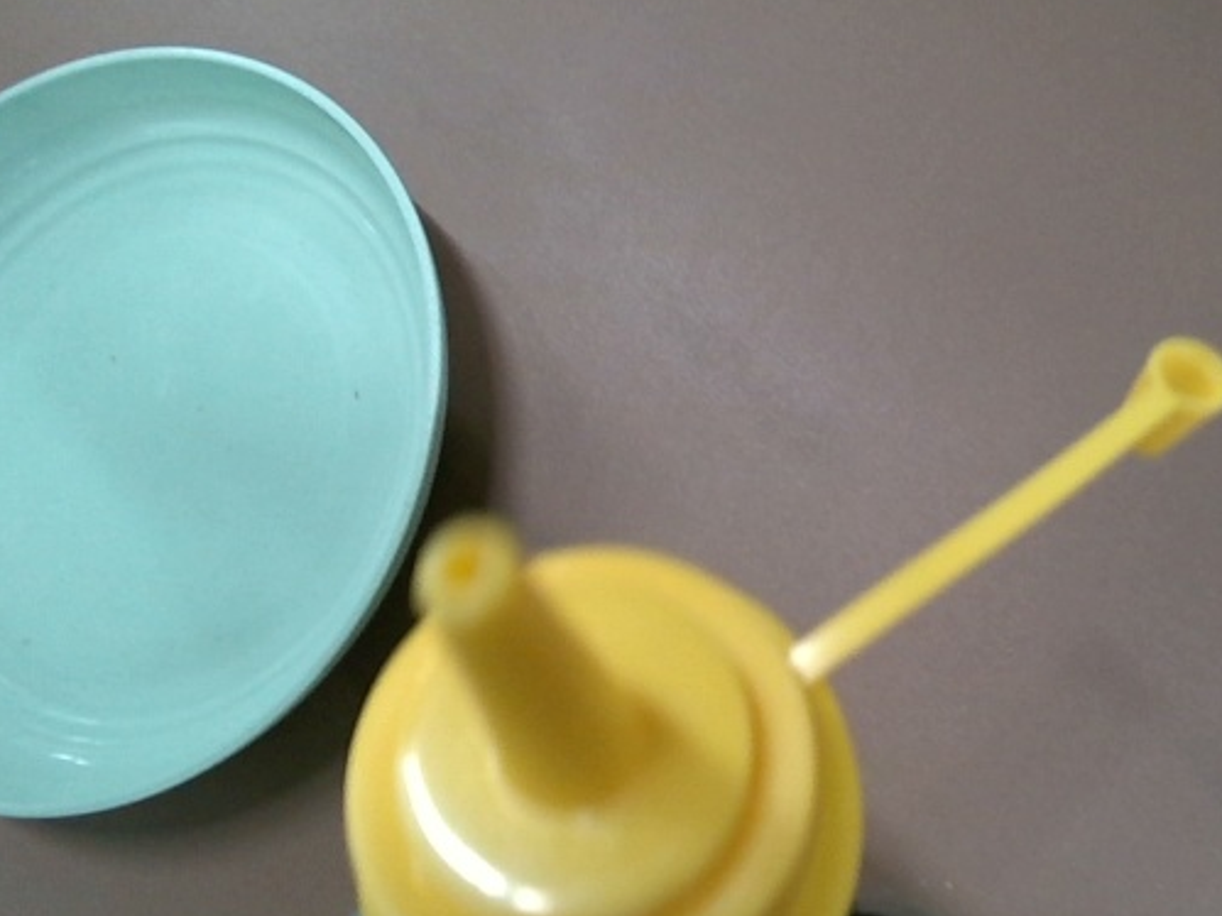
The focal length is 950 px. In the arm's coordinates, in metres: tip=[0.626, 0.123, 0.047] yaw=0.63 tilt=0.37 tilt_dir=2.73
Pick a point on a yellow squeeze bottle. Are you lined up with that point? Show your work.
Yellow squeeze bottle: pixel (606, 814)
Where the gripper would land: (721, 824)
Gap right in the picture: about 0.016 m, after correcting for the viewing angle (in raw pixels, the point is left of the landing spot)
Gap up in the picture: about 0.017 m
Picture right, in the arm's axes = (cos(yaw), sin(yaw)) = (cos(0.63), sin(0.63)) = (0.808, 0.589)
Picture up, in the arm's axes = (-sin(yaw), cos(yaw)) = (-0.589, 0.808)
Move = gap right * picture right + gap up * picture up = 0.016 * (0.808, 0.589) + 0.017 * (-0.589, 0.808) = (0.003, 0.023) m
Goal = tip + move = (0.626, 0.123) + (0.003, 0.023) = (0.629, 0.146) m
Length of the move = sqrt(0.003^2 + 0.023^2) = 0.023 m
Lined up (within 0.02 m)? 0.023 >= 0.02, so no
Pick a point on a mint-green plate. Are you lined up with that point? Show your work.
Mint-green plate: pixel (192, 326)
Where the gripper would land: (721, 824)
Gap right in the picture: about -0.147 m
Gap up in the picture: about 0.132 m
Picture right, in the arm's axes = (cos(yaw), sin(yaw)) = (cos(0.63), sin(0.63)) = (0.808, 0.589)
Picture up, in the arm's axes = (-sin(yaw), cos(yaw)) = (-0.589, 0.808)
Move = gap right * picture right + gap up * picture up = -0.147 * (0.808, 0.589) + 0.132 * (-0.589, 0.808) = (-0.197, 0.020) m
Goal = tip + move = (0.626, 0.123) + (-0.197, 0.020) = (0.429, 0.143) m
Length of the move = sqrt((-0.197)^2 + 0.020^2) = 0.198 m
Lined up (within 0.02 m)? 0.198 >= 0.02, so no
